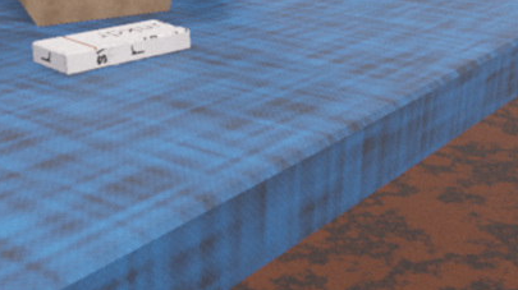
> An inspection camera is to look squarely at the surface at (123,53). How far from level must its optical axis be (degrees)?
about 0°
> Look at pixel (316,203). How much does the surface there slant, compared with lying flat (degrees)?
about 90°
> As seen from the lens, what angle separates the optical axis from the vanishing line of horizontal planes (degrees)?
about 21°
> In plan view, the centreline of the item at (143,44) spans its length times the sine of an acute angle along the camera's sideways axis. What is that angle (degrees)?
about 44°
